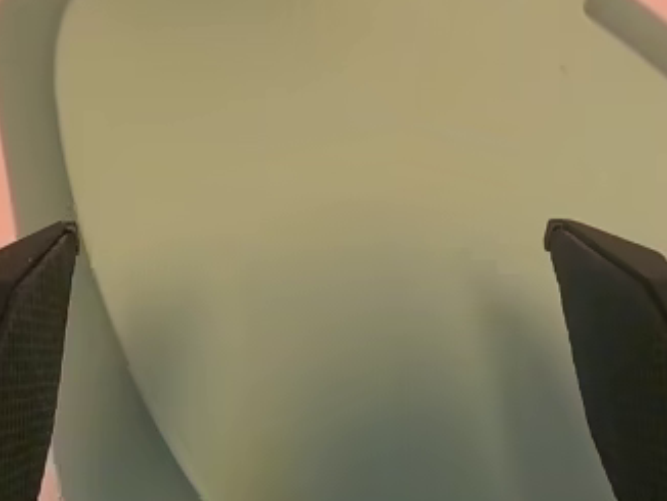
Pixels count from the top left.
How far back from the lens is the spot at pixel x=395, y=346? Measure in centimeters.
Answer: 18.5
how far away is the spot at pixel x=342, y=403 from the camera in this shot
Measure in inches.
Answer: 6.9
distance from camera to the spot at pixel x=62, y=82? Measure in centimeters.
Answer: 25.0
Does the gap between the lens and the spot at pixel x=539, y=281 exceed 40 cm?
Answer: No
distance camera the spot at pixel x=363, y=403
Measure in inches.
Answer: 6.9
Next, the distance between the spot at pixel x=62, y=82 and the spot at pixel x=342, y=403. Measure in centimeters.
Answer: 14.5
